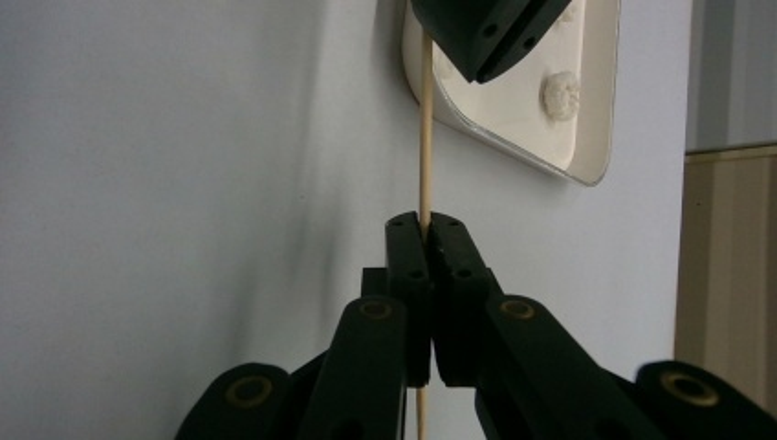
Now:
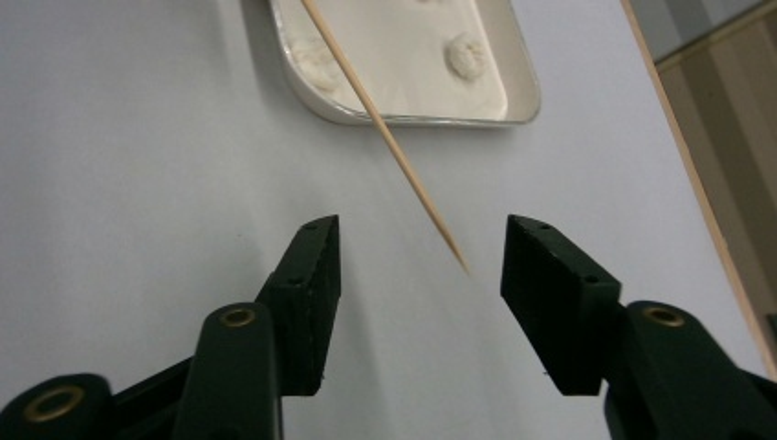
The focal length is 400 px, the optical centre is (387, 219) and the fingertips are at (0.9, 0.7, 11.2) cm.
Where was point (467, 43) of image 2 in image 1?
[568, 84]
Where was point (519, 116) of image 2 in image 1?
[582, 175]
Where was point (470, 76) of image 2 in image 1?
[555, 116]
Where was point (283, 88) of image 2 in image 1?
[392, 54]
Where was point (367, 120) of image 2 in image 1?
[466, 127]
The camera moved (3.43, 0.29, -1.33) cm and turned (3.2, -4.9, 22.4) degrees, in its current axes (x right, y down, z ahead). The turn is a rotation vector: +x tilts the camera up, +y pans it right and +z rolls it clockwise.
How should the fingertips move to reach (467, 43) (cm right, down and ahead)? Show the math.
Match in image 1: (568, 84)
Lens distortion: small
Corrected for the turn = (568, 84) rotated by (-3.2, 4.9, -22.4) degrees = (542, 38)
Shift in x = 542 - 467 = 75 px
Pixels from centre = 542 - 387 = 155 px
Depth = (focal length * move right - pixels from centre * move ahead) / shift = (400 * 3.43 - 155 * (-1.33)) / 75 = (1372 - (-206.15)) / 75 = 1578.15 / 75 = 21.0 cm
Right of the camera = (x - centre x) * depth / focal length = (467 - 387) * 21.0 / 400 = 4.2 cm
Down from the camera = (y - centre y) * depth / focal length = (43 - 219) * 21.0 / 400 = -9.2 cm
From the fingertips = (right, down, depth) - fingertips = (4.2, -9.2, 21.0) - (0.9, 0.7, 11.2) = (3.3, -9.9, 9.8) cm
Would closing now pinch that exact spot? no
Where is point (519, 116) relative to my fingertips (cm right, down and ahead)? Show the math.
Match in image 1: (582, 175)
Lens distortion: small
Corrected for the turn = (582, 175) rotated by (-3.2, 4.9, -22.4) degrees = (594, 116)
Shift in x = 594 - 519 = 75 px
Pixels from centre = 594 - 387 = 207 px
Depth = (focal length * move right - pixels from centre * move ahead) / shift = (400 * 3.43 - 207 * (-1.33)) / 75 = (1372 - (-275.31)) / 75 = 1647.31 / 75 = 22.0 cm
Right of the camera = (x - centre x) * depth / focal length = (519 - 387) * 22.0 / 400 = 7.3 cm
Down from the camera = (y - centre y) * depth / focal length = (116 - 219) * 22.0 / 400 = -5.7 cm
From the fingertips = (right, down, depth) - fingertips = (7.3, -5.7, 22.0) - (0.9, 0.7, 11.2) = (6.4, -6.4, 10.8) cm
Would closing now pinch that exact spot? no
